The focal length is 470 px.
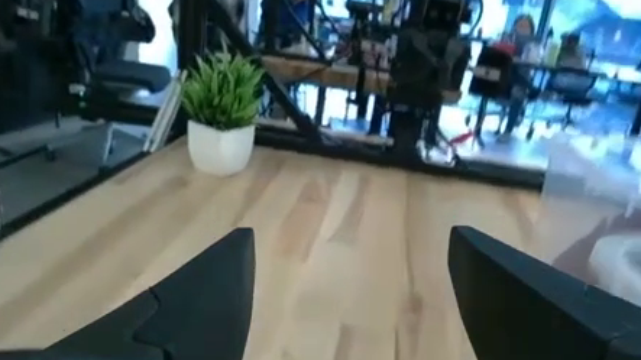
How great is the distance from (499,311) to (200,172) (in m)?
0.596

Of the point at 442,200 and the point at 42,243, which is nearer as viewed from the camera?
the point at 42,243

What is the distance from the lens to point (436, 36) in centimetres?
57.9

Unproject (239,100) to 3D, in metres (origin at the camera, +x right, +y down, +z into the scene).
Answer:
(-0.104, -0.102, 0.607)

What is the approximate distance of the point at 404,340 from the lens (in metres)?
0.370

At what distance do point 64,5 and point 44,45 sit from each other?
0.249ft

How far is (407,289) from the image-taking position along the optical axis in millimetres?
439

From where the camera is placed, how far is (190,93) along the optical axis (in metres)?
0.613

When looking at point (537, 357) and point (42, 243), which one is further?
point (42, 243)

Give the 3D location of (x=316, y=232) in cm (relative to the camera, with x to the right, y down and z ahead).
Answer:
(-0.5, 5.8, 52.5)

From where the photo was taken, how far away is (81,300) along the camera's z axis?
36.8 centimetres

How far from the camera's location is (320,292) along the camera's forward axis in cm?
41.8

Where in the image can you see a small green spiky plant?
[222, 97]

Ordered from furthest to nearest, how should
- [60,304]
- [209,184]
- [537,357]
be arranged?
[209,184]
[60,304]
[537,357]

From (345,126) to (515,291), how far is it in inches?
28.71

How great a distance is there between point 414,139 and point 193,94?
0.350m

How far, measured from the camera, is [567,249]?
427 millimetres

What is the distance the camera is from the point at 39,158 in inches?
102.30
